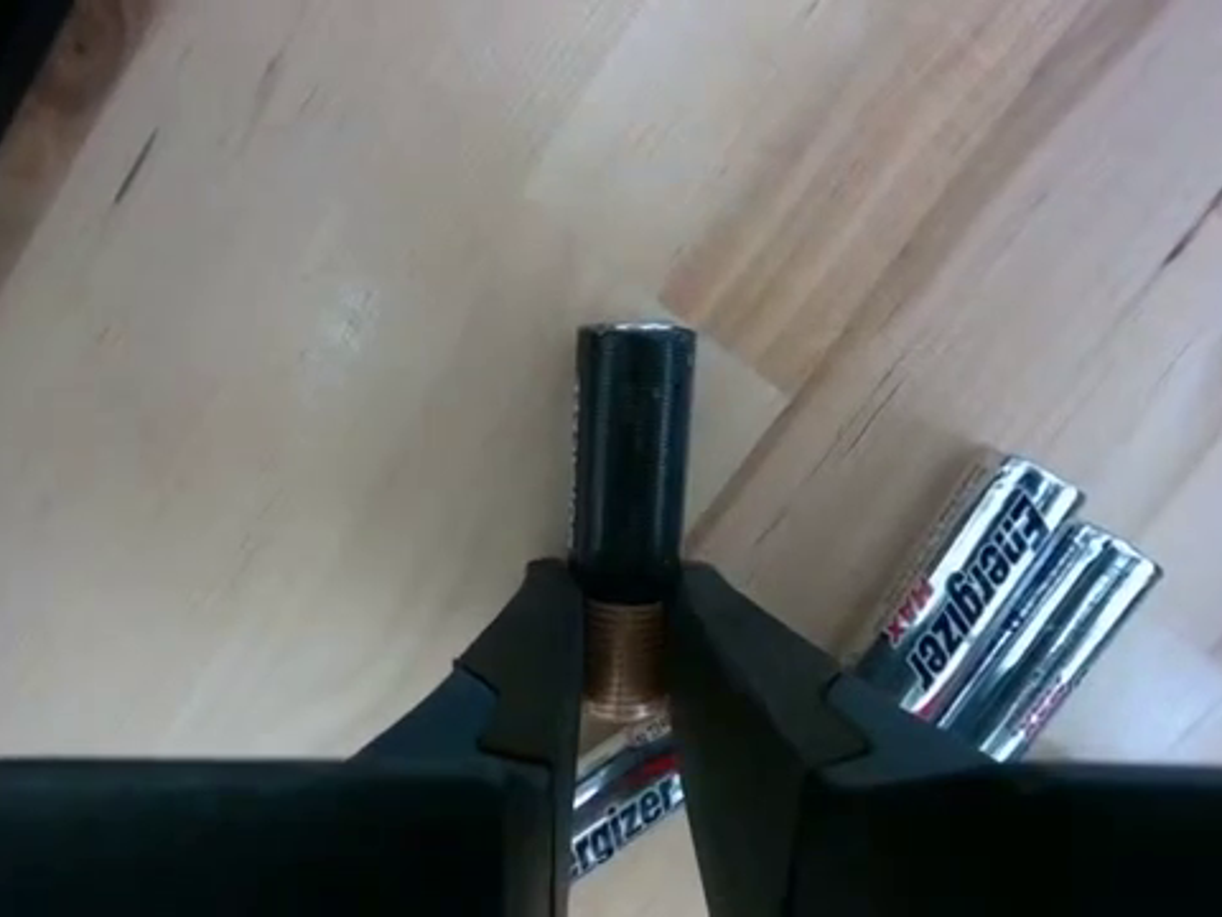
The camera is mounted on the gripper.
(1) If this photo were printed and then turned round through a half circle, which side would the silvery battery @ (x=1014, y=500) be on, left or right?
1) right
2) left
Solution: 2
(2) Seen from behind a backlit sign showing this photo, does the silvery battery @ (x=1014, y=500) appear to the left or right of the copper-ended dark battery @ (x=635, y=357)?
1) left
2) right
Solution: 1
